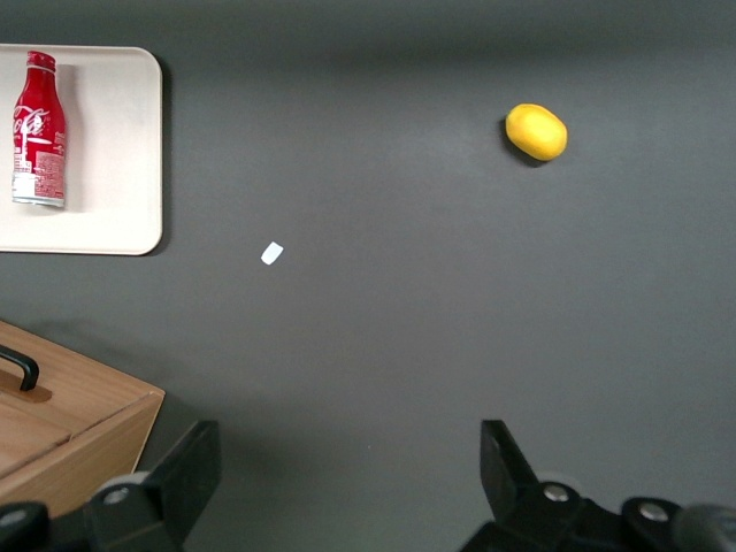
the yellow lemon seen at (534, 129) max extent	8.1 cm
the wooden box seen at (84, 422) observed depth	46.6 cm
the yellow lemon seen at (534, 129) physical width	5.4 cm
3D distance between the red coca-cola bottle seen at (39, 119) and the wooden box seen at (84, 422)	37.0 cm
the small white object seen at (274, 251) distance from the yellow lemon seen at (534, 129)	36.4 cm
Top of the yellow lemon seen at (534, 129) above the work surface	4.6 cm
